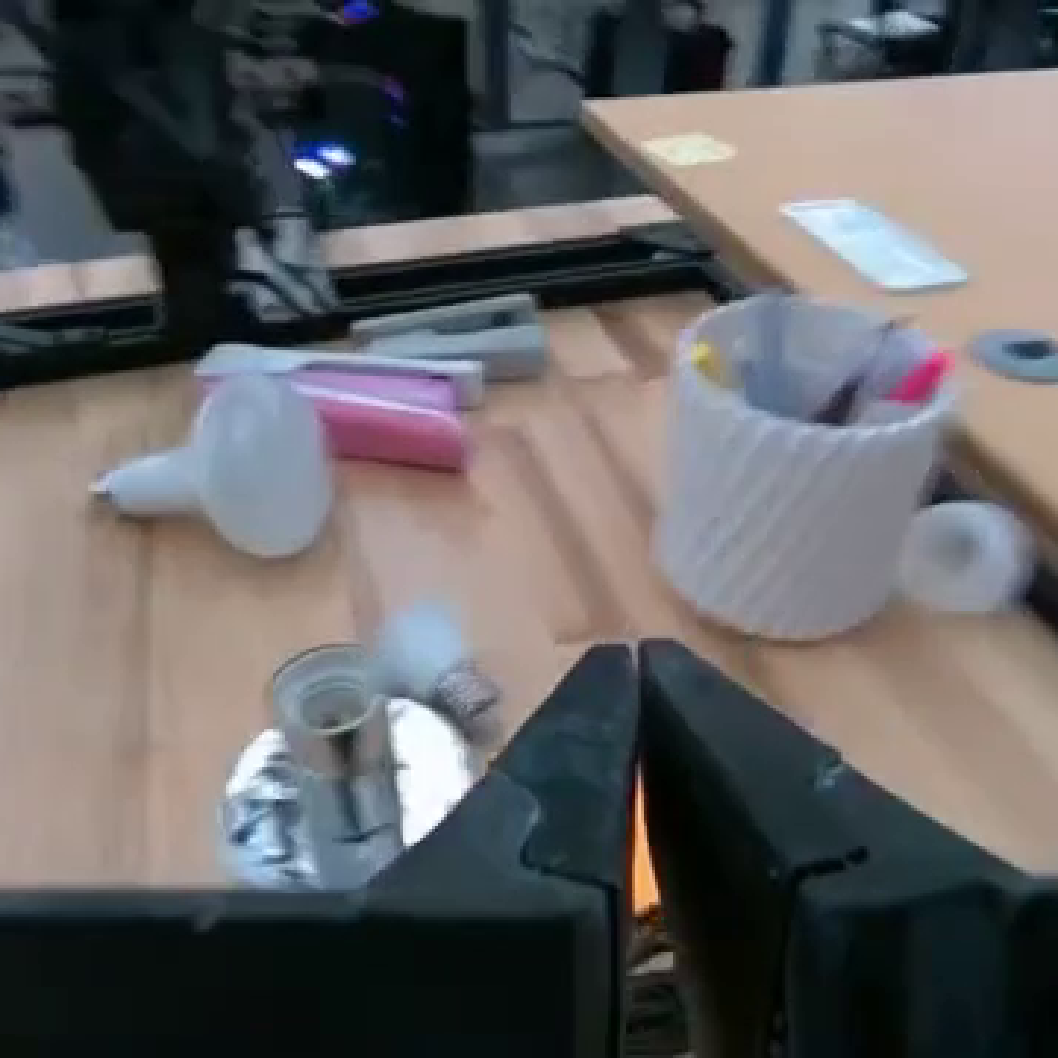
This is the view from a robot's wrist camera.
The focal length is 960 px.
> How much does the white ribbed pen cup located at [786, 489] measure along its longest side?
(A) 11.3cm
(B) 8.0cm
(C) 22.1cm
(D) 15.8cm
(D)
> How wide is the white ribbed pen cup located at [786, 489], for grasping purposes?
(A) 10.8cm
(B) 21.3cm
(A)
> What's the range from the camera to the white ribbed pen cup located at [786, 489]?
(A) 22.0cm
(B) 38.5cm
(B)
